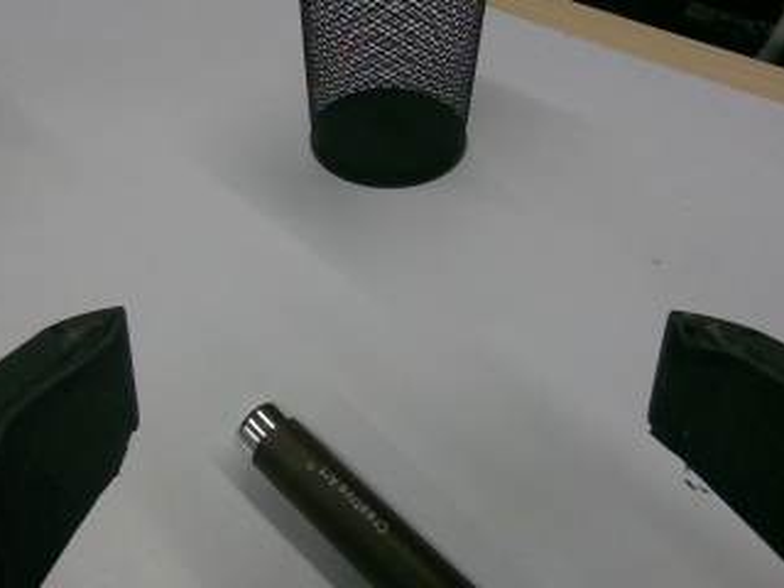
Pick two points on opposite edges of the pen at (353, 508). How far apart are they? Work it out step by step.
Actual span ≈ 1.8 cm
Endpoints: (325, 538), (371, 490)
Span in pixels = sqrt((371 - 325)^2 + (538 - 490)^2) = 66 px
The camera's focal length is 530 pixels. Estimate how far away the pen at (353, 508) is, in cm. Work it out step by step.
Distance = focal length * actual span / span in pixels = 530 * 1.8 / 66 = 14.5 cm
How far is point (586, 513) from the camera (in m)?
0.162
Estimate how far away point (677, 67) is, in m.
0.365
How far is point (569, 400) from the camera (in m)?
0.187
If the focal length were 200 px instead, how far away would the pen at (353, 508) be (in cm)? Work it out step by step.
Distance = focal length * actual span / span in pixels = 200 * 1.8 / 66 = 5.5 cm
